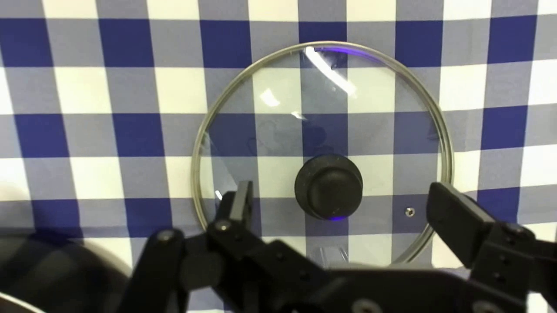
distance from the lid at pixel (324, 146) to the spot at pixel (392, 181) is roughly seventy-seven millimetres
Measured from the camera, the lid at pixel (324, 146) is three hundred six millimetres away.
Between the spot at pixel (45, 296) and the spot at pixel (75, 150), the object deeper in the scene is the spot at pixel (75, 150).
